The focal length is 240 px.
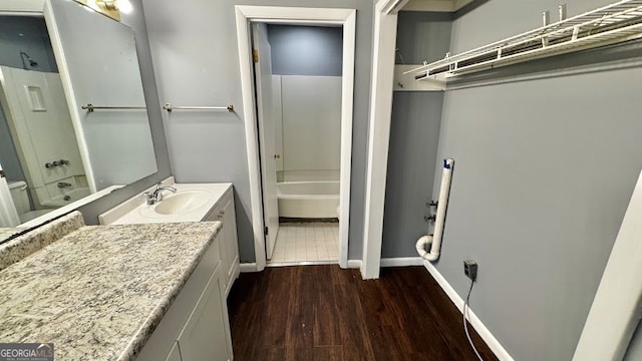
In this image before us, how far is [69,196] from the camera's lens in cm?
114

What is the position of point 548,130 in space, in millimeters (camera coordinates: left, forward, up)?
(-1038, 1104, 227)

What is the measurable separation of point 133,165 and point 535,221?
7.67ft

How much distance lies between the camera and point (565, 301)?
3.45 feet

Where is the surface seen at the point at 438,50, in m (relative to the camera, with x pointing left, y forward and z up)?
(-0.90, 1.84, 0.99)

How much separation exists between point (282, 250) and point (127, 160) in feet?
5.23

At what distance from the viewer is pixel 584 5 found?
3.06ft

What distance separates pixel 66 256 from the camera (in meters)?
0.89

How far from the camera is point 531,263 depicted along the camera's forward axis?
1.22 metres

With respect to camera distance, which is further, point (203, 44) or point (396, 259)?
point (396, 259)

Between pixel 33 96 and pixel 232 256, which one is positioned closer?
pixel 33 96

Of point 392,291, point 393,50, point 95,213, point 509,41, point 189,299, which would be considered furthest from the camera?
point 392,291

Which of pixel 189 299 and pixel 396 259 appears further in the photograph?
pixel 396 259

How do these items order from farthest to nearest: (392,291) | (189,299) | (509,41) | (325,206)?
(325,206), (392,291), (509,41), (189,299)

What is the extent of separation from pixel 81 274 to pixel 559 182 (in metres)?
1.87

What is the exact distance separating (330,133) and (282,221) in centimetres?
151

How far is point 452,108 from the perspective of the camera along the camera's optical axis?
1.83 meters

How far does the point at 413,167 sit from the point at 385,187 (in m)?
0.30

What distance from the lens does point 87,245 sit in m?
0.95

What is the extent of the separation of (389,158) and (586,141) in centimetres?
118

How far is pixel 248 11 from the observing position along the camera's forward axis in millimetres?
1699

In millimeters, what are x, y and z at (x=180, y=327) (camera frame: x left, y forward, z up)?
(465, 797, -485)

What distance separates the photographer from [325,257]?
2471 mm
